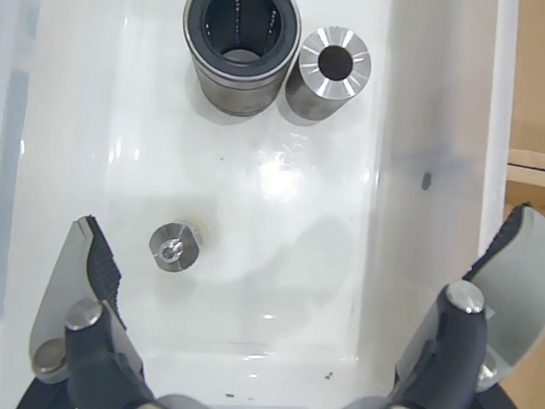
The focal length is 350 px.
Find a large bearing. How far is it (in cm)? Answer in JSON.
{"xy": [242, 24], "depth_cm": 18.4}
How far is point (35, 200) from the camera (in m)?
0.14
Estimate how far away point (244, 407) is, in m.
0.21
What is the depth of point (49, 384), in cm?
8.1
